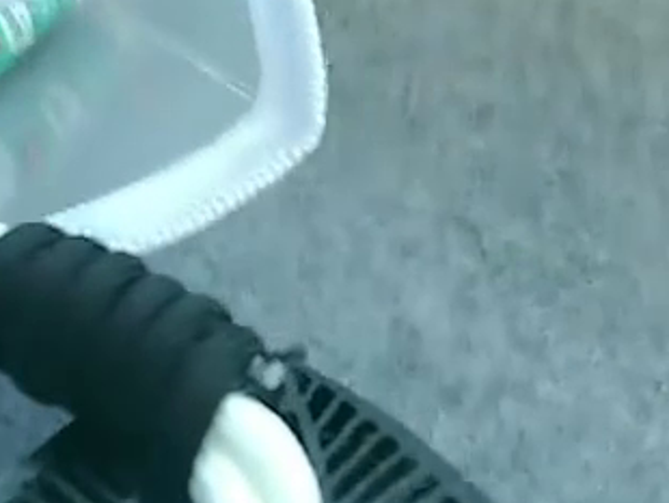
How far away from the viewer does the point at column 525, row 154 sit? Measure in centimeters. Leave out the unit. 28.0
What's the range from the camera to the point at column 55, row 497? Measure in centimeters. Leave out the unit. 9.6
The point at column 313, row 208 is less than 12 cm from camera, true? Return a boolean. false
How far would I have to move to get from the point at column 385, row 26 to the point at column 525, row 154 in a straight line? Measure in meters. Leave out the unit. 0.062
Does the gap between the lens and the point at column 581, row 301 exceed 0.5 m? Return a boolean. false
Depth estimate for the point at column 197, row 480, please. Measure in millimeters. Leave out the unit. 103
